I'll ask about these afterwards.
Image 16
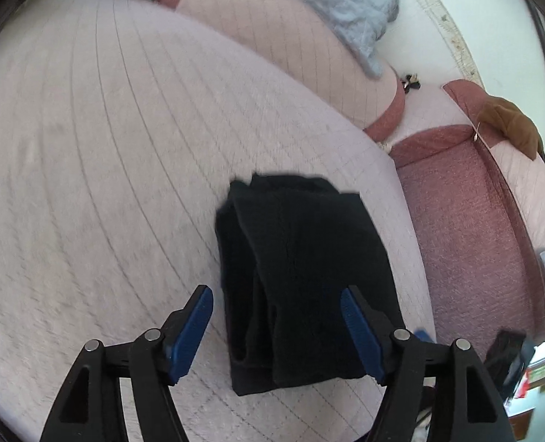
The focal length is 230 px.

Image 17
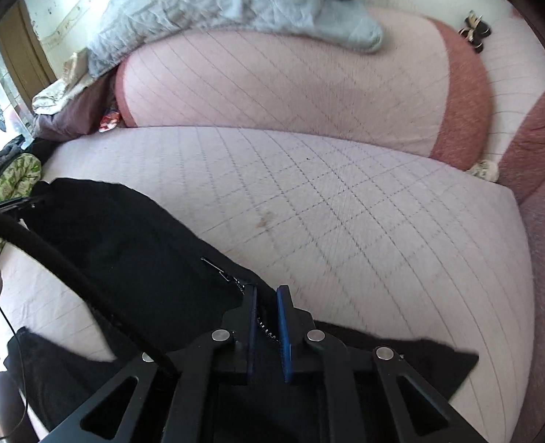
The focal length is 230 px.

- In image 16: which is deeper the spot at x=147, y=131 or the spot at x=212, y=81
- the spot at x=212, y=81
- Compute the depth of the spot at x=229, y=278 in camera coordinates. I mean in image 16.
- 0.164 m
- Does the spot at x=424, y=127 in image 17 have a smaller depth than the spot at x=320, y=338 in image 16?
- no
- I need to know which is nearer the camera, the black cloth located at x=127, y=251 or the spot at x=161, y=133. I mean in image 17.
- the black cloth located at x=127, y=251
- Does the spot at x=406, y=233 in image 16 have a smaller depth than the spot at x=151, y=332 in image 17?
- no
